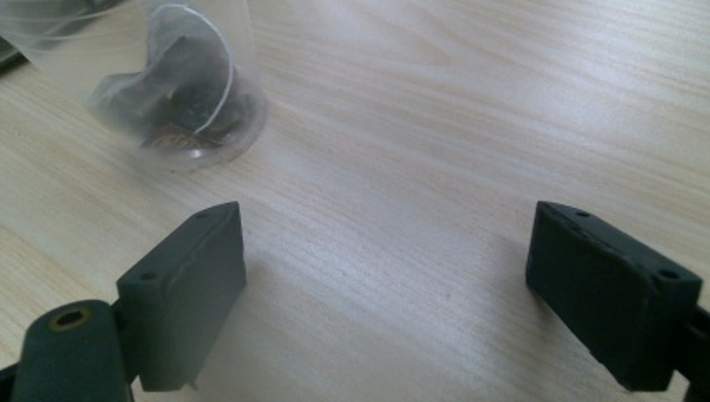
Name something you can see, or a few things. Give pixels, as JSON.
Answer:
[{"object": "clear plastic cup", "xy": [168, 76]}]

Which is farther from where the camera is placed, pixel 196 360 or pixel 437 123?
pixel 437 123

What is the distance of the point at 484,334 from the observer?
96mm

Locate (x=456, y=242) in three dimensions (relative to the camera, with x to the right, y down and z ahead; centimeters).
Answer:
(3.0, 1.2, 10.8)

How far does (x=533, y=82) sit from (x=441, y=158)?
5.3 centimetres

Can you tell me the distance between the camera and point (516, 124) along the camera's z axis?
0.424ft

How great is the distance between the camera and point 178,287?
0.205ft

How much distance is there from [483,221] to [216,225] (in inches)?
3.01

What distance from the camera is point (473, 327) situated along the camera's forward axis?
97 millimetres

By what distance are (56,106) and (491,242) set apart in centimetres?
16.2

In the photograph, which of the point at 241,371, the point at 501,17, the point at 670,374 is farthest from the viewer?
the point at 501,17

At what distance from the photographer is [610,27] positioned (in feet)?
0.508

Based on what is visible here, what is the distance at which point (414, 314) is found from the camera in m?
0.098

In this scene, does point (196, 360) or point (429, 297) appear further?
point (429, 297)

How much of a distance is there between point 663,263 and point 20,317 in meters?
0.149

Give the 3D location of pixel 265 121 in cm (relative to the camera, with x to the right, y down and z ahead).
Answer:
(-3.2, -2.8, 13.1)

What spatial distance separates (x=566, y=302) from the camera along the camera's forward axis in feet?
0.253

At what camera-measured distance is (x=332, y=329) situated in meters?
0.096
